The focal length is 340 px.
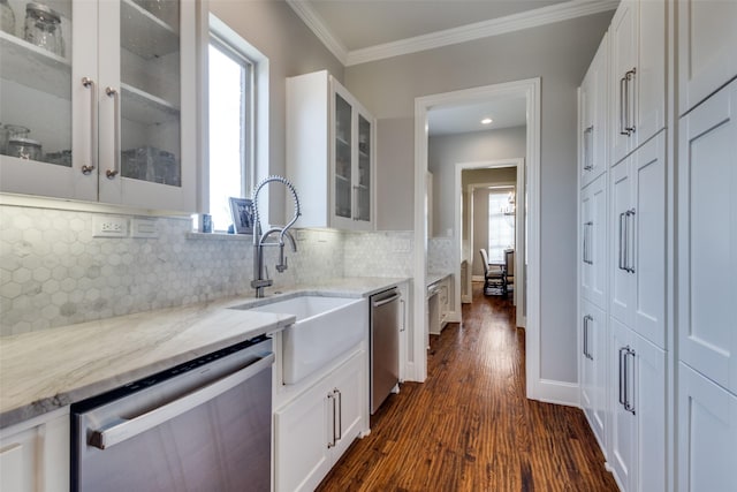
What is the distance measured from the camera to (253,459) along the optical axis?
43.6 inches

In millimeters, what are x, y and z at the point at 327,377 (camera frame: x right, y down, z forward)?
(-189, 608, 1582)

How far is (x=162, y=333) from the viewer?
1.04 metres

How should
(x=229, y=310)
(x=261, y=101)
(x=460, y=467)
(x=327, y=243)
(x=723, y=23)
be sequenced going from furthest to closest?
1. (x=327, y=243)
2. (x=261, y=101)
3. (x=460, y=467)
4. (x=229, y=310)
5. (x=723, y=23)

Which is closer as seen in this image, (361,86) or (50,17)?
(50,17)

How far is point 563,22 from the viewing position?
2.47 metres

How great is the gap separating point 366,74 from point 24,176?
2.76 meters

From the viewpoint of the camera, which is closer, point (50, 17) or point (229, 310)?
point (50, 17)

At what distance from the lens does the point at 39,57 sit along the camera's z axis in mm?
894

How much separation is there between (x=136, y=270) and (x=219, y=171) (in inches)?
31.3

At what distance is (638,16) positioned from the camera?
1.38 meters

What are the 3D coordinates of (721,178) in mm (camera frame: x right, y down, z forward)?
(904, -174, 875)

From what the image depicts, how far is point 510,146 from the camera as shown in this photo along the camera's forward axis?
16.3 ft

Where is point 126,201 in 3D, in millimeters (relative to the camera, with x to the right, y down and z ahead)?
(-737, -136, 1038)

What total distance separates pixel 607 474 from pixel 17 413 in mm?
2270

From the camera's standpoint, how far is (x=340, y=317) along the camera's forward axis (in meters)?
1.58

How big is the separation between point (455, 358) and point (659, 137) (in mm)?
2761

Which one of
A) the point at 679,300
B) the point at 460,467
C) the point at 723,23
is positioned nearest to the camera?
the point at 723,23

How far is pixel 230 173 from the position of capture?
80.4 inches

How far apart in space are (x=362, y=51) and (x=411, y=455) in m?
3.09

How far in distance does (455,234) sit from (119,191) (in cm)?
454

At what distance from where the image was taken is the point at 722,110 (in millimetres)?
856

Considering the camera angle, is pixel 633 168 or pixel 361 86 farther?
pixel 361 86
